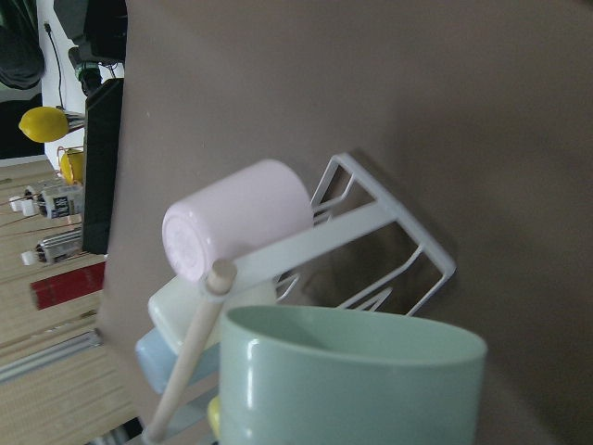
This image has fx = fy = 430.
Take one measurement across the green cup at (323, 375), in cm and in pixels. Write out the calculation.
Physical span: about 10.8 cm
Edge pixels: (220, 375), (482, 375)
Span in pixels = 482 - 220 = 262 px
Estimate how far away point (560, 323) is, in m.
0.269
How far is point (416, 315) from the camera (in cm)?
34.4
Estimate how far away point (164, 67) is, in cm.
53.8
